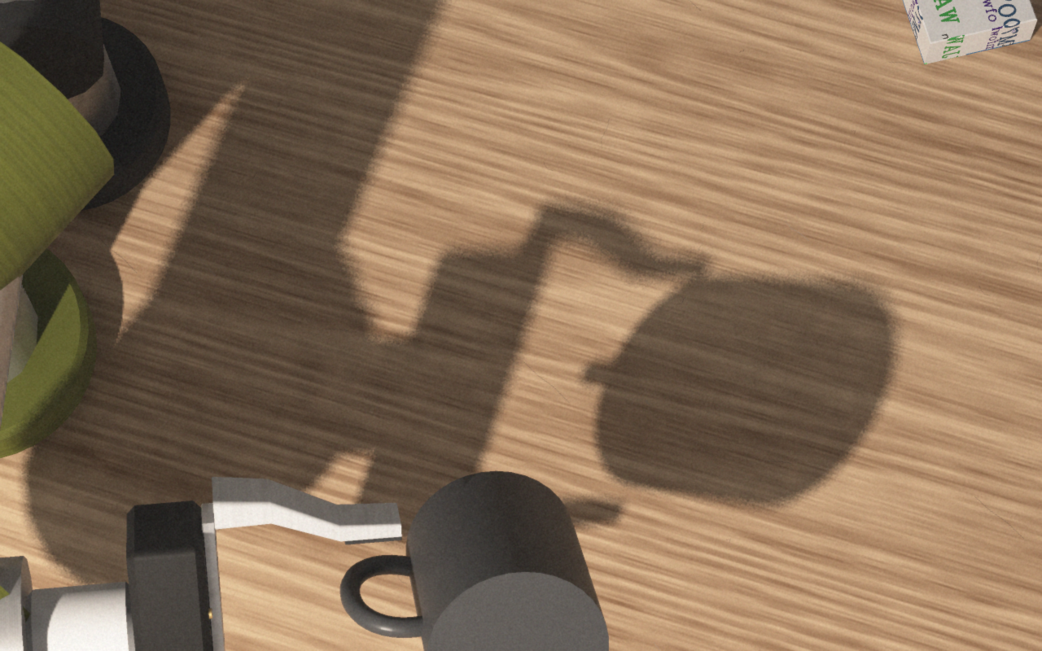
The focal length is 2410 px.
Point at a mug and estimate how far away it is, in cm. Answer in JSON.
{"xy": [488, 572], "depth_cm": 112.4}
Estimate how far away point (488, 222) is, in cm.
146.6
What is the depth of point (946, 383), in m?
1.421
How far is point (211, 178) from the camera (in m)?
1.480
